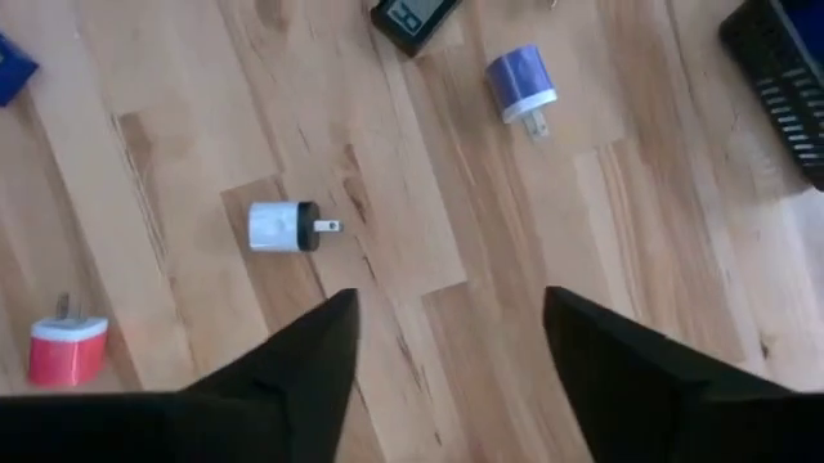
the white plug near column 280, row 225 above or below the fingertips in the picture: Above.
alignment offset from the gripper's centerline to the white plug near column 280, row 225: Left: 0.090 m; down: 0.023 m.
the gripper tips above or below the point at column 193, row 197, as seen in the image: Below.
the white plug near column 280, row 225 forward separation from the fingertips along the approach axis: 0.124 m.
